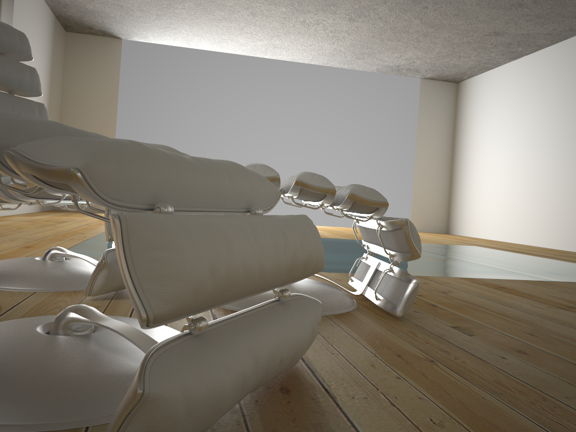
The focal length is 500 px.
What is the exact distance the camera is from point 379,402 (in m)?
0.84

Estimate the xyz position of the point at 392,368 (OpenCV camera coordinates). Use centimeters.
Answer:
(21, 34, 102)

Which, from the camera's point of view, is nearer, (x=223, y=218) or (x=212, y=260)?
(x=212, y=260)

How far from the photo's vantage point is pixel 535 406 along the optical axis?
0.86m

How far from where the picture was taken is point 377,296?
1.55 meters

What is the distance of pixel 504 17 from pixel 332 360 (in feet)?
17.5

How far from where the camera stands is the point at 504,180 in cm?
677

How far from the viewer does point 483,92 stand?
738 centimetres

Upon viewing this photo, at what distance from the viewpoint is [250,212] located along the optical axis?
93 cm

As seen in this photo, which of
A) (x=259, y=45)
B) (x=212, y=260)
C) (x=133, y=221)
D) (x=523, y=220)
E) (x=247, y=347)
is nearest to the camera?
(x=133, y=221)

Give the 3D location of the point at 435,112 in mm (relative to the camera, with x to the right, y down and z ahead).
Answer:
(2367, -1420, 8022)

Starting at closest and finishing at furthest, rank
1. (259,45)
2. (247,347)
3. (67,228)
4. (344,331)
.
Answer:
(247,347) → (344,331) → (67,228) → (259,45)

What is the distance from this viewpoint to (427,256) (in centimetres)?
367

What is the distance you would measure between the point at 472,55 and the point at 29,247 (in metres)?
5.97

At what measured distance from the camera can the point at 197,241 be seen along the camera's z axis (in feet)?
1.92

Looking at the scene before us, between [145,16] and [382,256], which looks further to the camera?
[145,16]

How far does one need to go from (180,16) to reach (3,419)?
5.92m

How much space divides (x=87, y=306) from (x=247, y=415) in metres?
0.37

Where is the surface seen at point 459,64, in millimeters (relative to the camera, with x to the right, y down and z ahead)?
(2431, -1939, 7077)

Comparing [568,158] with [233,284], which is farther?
[568,158]

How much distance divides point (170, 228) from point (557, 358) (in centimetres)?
105

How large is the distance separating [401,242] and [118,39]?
6568 millimetres

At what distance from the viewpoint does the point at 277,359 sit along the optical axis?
0.79 metres
